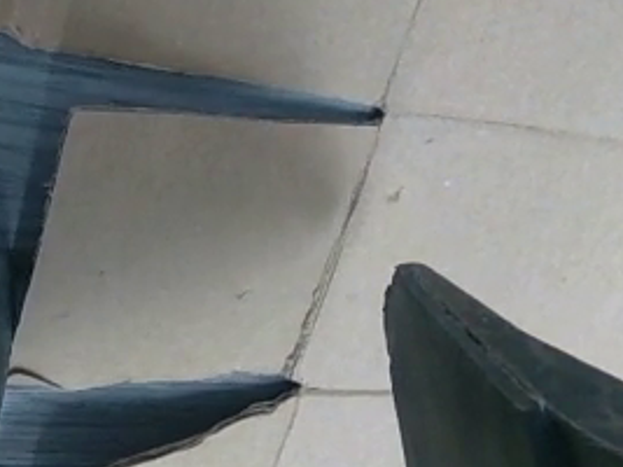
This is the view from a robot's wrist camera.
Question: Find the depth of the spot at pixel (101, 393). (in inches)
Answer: 6.6 in.

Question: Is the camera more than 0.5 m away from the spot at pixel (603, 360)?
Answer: no

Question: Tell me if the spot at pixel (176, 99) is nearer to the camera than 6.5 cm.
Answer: no

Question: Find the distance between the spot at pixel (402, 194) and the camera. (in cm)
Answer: Roughly 17.3 cm from the viewpoint.

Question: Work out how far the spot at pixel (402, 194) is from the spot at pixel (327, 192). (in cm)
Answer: My estimate is 1.6 cm.

